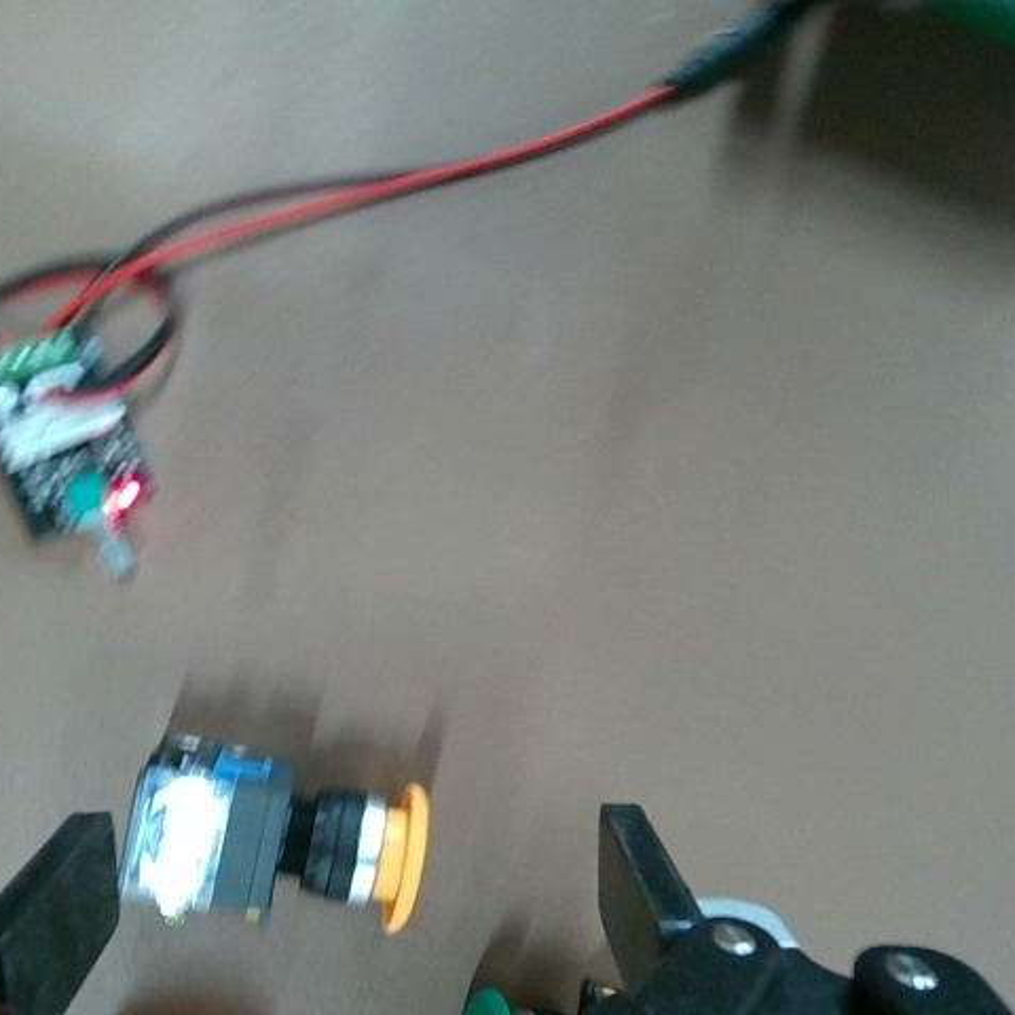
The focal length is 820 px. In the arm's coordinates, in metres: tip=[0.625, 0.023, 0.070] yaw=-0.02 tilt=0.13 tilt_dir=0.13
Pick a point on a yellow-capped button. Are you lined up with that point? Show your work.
Yellow-capped button: pixel (286, 840)
Where the gripper would land: (347, 711)
Gap right in the picture ≈ -0.018 m
Gap up in the picture ≈ -0.027 m
Picture right, in the arm's axes = (cos(yaw), sin(yaw)) = (cos(-0.02), sin(-0.02)) = (1.000, -0.020)
Picture up, in the arm's axes = (-sin(yaw), cos(yaw)) = (0.020, 1.000)
Move = gap right × picture right + gap up × picture up = -0.018 × (1.000, -0.020) + (-0.027) × (0.020, 1.000) = (-0.019, -0.027) m
Goal = tip + move = (0.625, 0.023) + (-0.019, -0.027) = (0.606, -0.004) m
Length of the move = √((-0.019)² + (-0.027)²) = 0.033 m
Lined up (within 0.02 m)? 0.033 ≥ 0.02, so no
